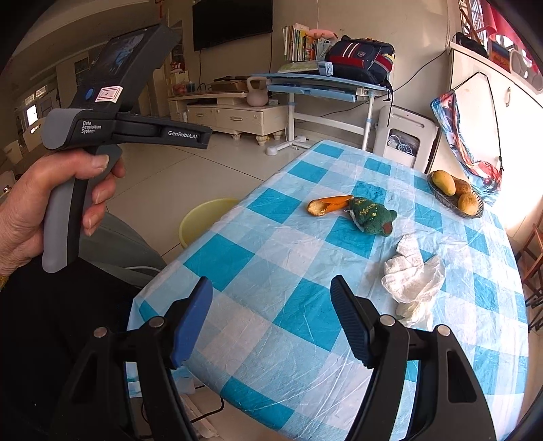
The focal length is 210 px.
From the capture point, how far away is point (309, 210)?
10.20 inches

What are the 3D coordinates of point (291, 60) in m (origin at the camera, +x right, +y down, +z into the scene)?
(0.136, -1.174, 1.109)

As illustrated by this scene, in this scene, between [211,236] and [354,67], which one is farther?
[354,67]

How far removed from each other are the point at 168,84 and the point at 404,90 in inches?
110.40

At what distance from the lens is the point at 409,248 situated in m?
0.217

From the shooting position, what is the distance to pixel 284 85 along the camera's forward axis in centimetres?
101.6

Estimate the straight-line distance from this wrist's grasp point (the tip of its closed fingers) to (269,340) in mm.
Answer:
57

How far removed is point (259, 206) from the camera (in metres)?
0.276

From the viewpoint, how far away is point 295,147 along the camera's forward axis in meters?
1.517

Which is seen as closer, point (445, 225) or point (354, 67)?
point (445, 225)

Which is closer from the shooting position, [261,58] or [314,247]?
[314,247]

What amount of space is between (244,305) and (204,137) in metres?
0.150

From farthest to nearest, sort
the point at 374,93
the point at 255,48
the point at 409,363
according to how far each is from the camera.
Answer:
the point at 255,48, the point at 374,93, the point at 409,363

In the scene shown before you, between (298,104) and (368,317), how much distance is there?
5.765 ft

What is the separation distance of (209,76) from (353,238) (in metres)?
2.568

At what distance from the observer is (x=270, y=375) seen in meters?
0.127

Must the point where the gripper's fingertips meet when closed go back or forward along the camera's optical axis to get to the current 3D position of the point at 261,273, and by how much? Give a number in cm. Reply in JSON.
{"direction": "forward", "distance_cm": 7.1}

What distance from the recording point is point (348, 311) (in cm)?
8.7

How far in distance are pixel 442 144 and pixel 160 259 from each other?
1417 mm

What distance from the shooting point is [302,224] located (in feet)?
0.825

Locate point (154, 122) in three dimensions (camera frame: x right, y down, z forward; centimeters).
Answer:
(-8.4, -7.5, 11.7)

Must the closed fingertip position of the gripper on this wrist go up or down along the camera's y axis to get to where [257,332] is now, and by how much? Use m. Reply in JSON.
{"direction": "down", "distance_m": 0.049}

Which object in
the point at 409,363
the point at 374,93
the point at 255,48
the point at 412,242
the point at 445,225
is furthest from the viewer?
the point at 255,48

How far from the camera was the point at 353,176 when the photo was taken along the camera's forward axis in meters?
0.342

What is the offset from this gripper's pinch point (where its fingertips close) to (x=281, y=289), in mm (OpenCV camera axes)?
(8, 20, 58)

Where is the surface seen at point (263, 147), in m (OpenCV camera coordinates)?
(-0.065, -0.617, 1.517)

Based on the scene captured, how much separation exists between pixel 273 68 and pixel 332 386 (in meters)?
1.964
